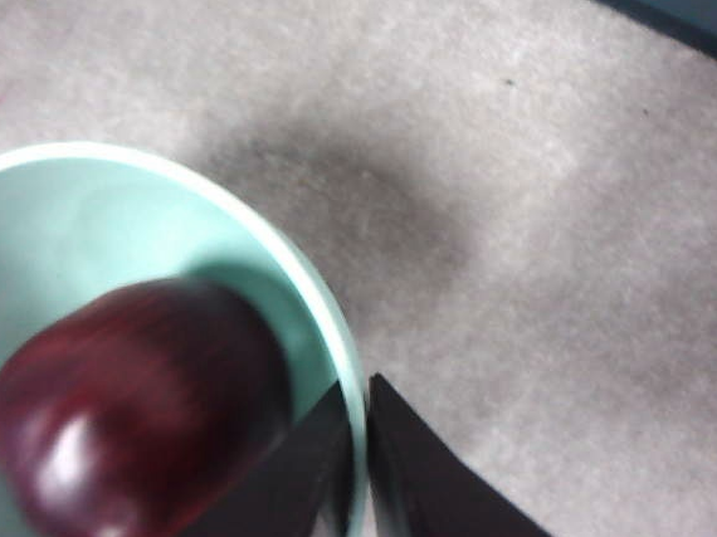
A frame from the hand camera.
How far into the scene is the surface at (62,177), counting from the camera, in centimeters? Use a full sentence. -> From where the picture was taken, the surface at (62,177) is about 12.7 centimeters away.
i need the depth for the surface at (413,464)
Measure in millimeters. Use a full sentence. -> From the viewpoint of this photo, the surface at (413,464) is 84 millimeters away.
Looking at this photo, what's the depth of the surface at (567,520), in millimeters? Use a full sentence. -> The distance from the camera to the surface at (567,520) is 149 millimeters.
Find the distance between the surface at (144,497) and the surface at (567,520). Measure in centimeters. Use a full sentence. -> A string stretched from the surface at (144,497) to the surface at (567,520) would measure 10.6 centimeters.
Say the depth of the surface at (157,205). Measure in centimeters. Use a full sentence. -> Relative to the camera, the surface at (157,205) sits at a depth of 14.1 centimeters.
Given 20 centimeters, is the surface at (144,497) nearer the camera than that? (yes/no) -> Yes.
